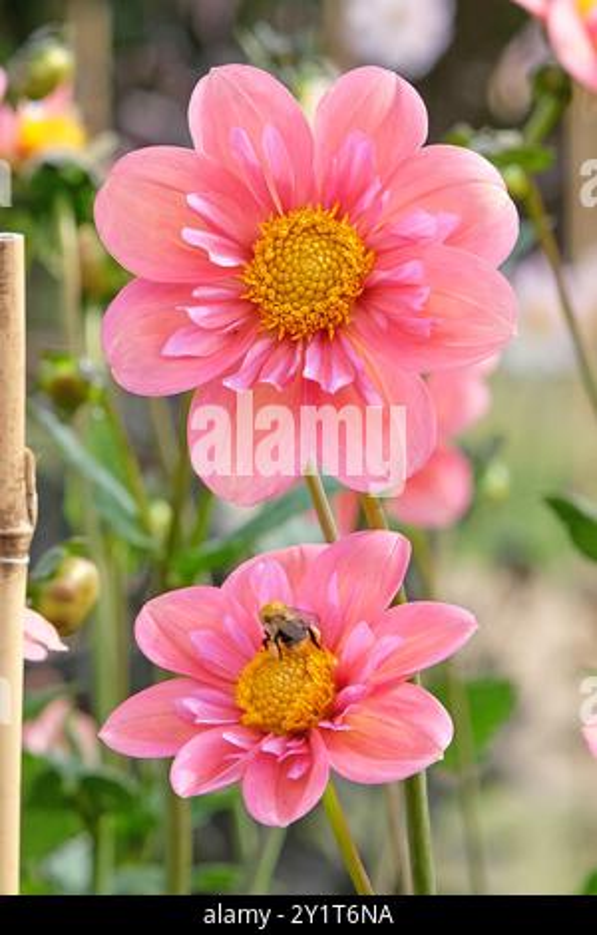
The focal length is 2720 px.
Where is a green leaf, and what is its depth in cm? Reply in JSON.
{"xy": [96, 478], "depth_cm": 70.4}
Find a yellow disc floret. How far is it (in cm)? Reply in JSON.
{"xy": [307, 273], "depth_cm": 48.3}
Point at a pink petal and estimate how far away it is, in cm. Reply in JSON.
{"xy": [450, 315], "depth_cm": 48.4}
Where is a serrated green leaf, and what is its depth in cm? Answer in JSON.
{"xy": [482, 713], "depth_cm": 81.3}
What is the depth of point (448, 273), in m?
0.481
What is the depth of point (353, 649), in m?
0.481
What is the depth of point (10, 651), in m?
0.480
